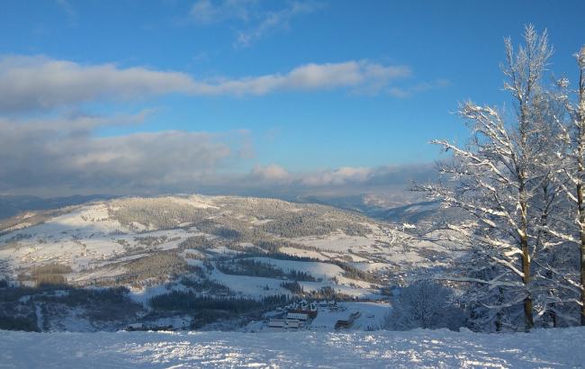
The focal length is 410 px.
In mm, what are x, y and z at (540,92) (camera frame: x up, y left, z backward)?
(3237, -8702, -14430)

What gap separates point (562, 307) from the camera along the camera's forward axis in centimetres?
1780

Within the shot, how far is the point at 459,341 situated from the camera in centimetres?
1269

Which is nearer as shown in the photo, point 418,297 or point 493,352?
point 493,352

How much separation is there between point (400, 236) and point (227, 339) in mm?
7048

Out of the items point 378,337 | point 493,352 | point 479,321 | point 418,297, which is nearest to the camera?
point 493,352

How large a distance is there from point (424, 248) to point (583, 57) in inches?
442

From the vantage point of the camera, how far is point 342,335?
14.8 meters

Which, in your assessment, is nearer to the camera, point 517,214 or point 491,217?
point 517,214

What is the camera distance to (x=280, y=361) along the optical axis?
36.3ft

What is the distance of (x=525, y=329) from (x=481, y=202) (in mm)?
4895

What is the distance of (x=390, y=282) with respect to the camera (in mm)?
17250

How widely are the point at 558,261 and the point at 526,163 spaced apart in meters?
5.80

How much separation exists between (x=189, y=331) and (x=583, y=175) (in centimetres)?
1555

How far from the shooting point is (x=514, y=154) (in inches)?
555

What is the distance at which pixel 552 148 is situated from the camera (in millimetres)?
14297

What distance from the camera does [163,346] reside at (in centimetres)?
1317

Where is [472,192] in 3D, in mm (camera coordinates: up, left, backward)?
(-286, -6751, -15383)

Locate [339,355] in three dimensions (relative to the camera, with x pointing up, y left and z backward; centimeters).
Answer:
(-491, -136, -1184)

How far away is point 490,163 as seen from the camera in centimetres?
1411

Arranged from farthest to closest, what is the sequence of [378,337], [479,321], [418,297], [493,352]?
1. [418,297]
2. [479,321]
3. [378,337]
4. [493,352]

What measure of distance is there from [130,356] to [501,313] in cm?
1883

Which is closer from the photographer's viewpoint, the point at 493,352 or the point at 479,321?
the point at 493,352
